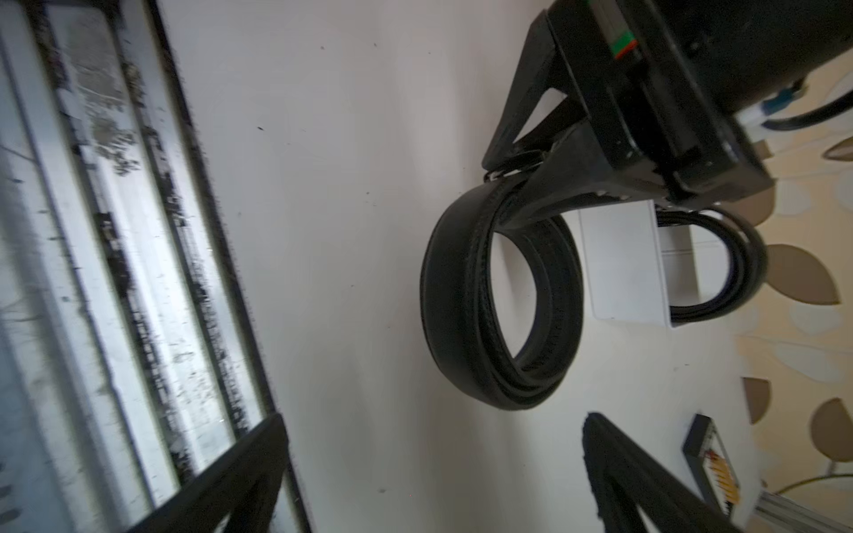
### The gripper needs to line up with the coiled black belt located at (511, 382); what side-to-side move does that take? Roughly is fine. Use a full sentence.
The lateral move that lines the hand up with the coiled black belt located at (511, 382) is 0.04 m to the right.

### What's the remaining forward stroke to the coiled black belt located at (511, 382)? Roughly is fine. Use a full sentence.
The along-axis distance from the fingertips to the coiled black belt located at (511, 382) works out to 0.05 m.

